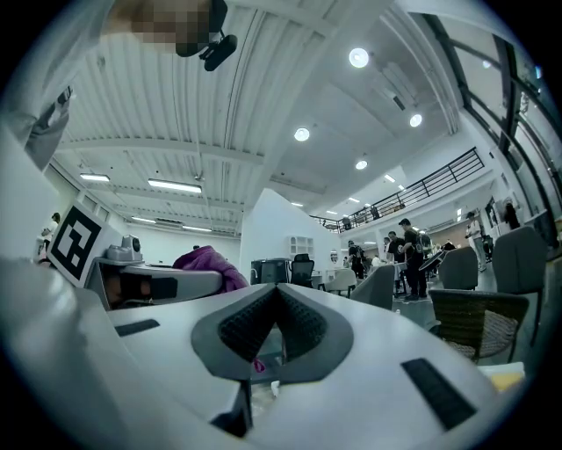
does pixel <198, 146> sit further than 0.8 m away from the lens Yes.
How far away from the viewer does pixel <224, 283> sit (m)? Close to 0.14 m.
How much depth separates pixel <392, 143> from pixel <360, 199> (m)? Something like 2.28 m.
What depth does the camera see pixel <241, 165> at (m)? Approximately 2.32 m.
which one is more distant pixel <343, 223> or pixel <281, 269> The farther one is pixel <343, 223>.
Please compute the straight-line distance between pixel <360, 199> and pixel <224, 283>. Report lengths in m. Around 7.32 m, point to point.
